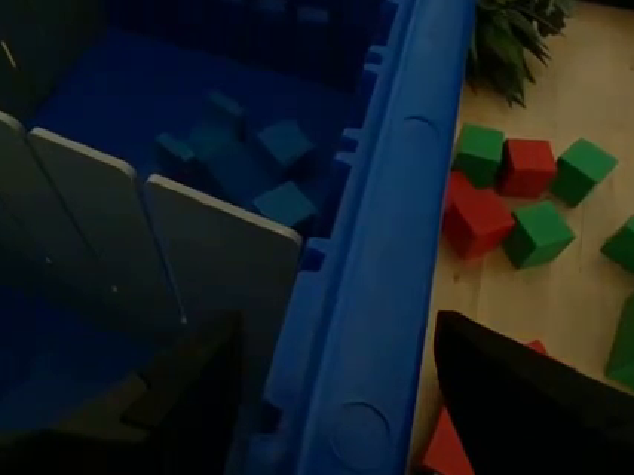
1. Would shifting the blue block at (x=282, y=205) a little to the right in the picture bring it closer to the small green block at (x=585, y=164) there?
yes
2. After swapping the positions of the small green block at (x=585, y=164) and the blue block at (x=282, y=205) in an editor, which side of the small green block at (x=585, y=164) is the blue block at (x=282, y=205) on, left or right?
right
